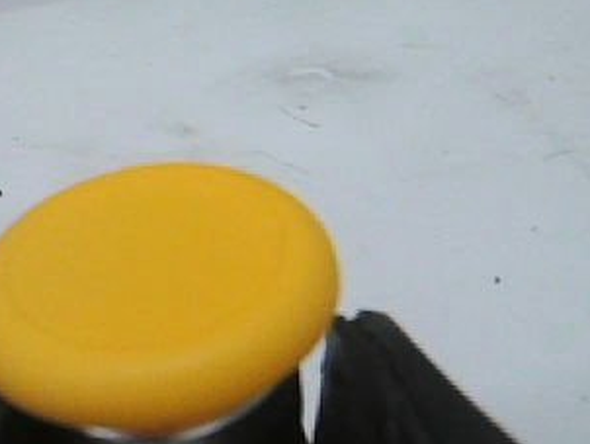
I want to know how far the spot at (x=331, y=360) is from the camera. [mm]
117
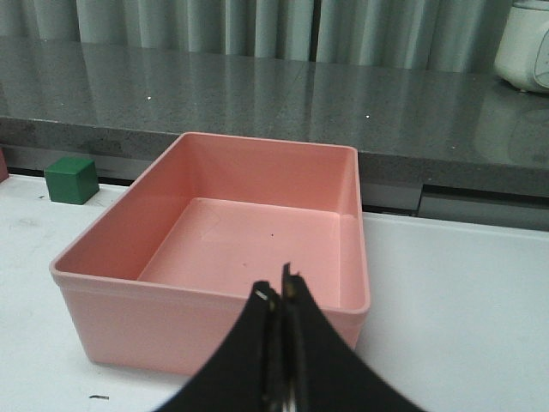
I want to know how far the spot at (x=231, y=254) is from the camera. [mm]
505
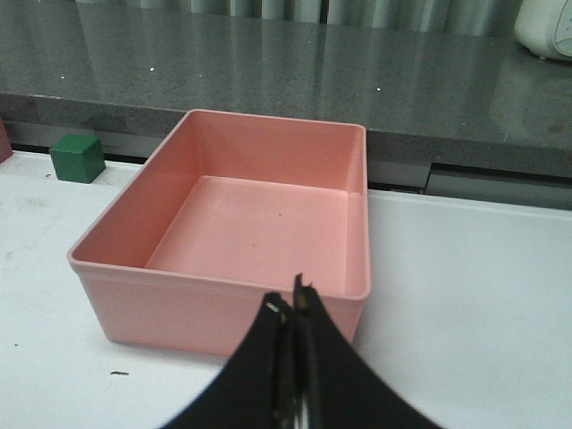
I want to know how far the spot at (x=498, y=44) is from the camera. [mm]
1013
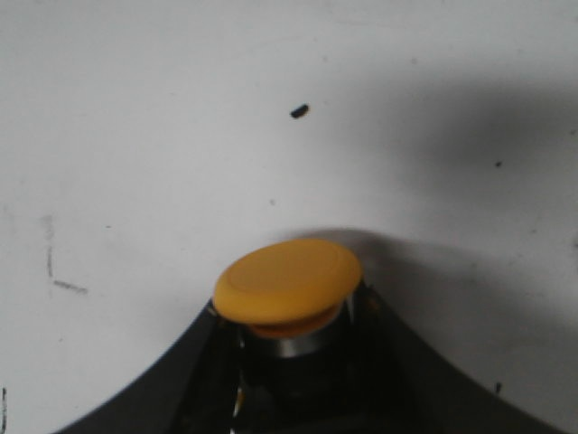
I want to know how far the spot at (x=146, y=221) is from the camera. [mm]
164
